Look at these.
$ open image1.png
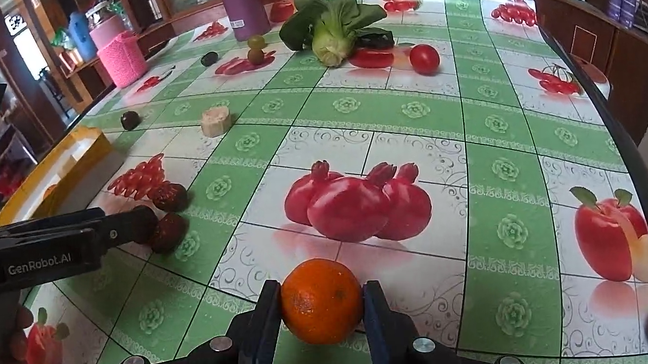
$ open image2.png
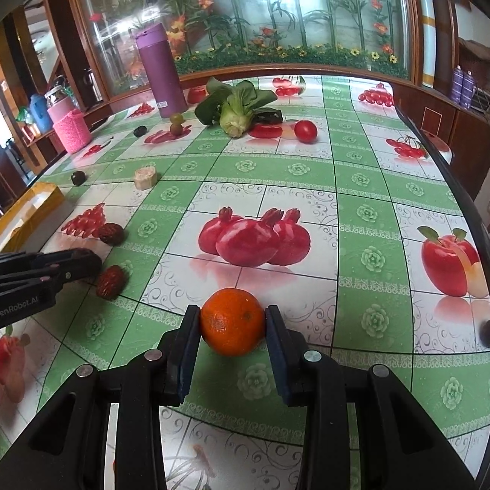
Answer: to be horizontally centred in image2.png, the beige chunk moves right.
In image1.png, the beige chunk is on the left.
